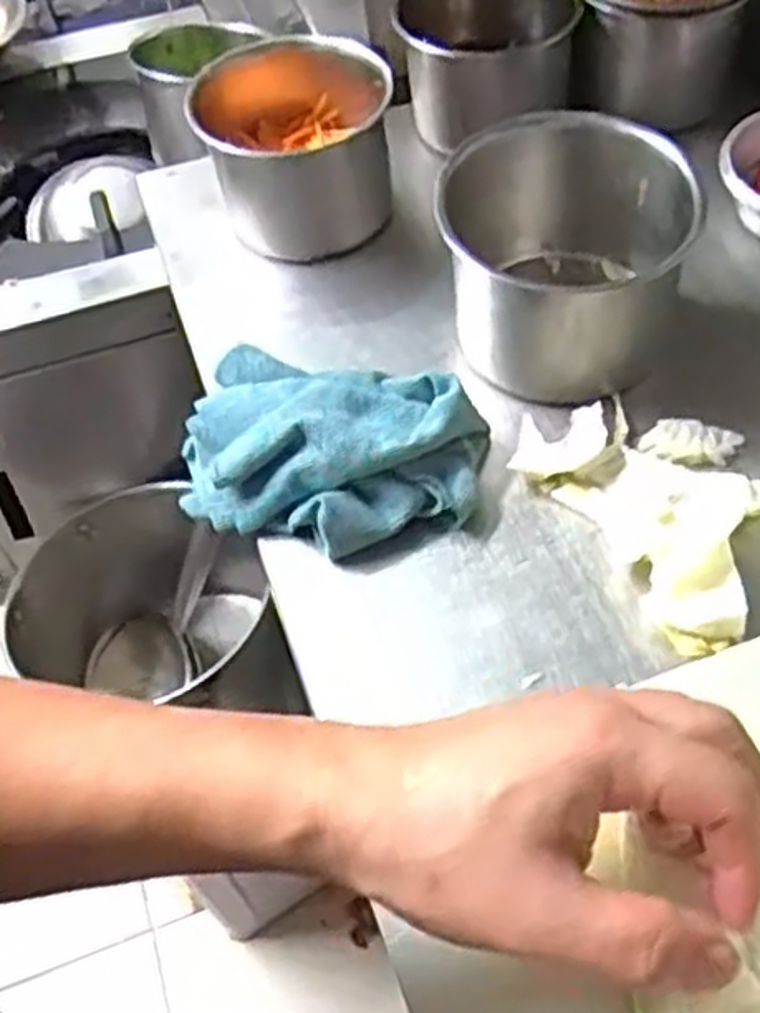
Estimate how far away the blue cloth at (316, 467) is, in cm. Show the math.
Opposite edges: (184, 438), (480, 480)
True span ≈ 15.2 cm
Apparent span = √((480 - 184)² + (480 - 438)²) = 299 px
Focal length ≈ 1060 px
Depth = focal length × true span / apparent span = 1060 × 15.2 / 299 = 53.9 cm
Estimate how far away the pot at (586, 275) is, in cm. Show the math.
Opposite edges: (570, 110), (570, 405)
True span ≈ 16.2 cm
Apparent span = 405 - 110 = 295 px
Depth = focal length × true span / apparent span = 1060 × 16.2 / 295 = 58.2 cm
